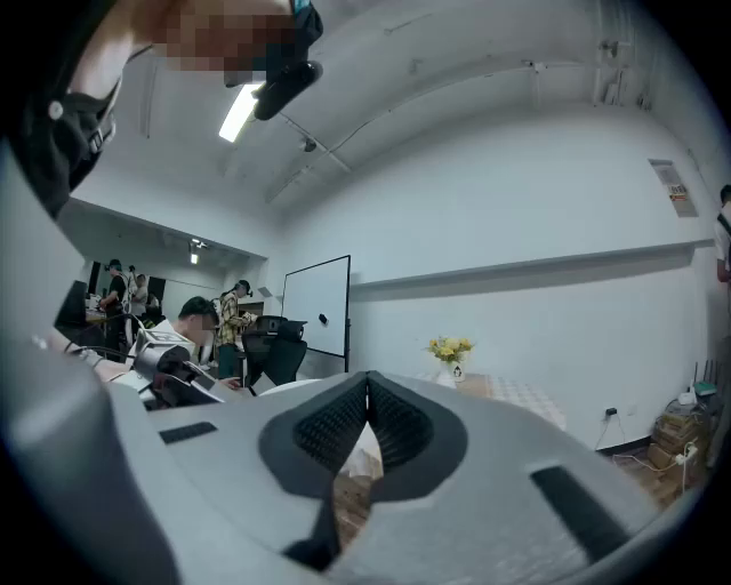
how far away is the point at (298, 210) from the camera in this shot
(A) 480 cm
(B) 1936 cm
(C) 239 cm
(D) 963 cm
(C)
how far away is the point at (410, 344) from the camera in this shot
(A) 197 cm
(B) 117 cm
(C) 558 cm
(D) 332 cm
(B)
how far away is the point at (410, 319) from the camera in this shot
(A) 37 cm
(B) 66 cm
(C) 120 cm
(D) 20 cm
(C)
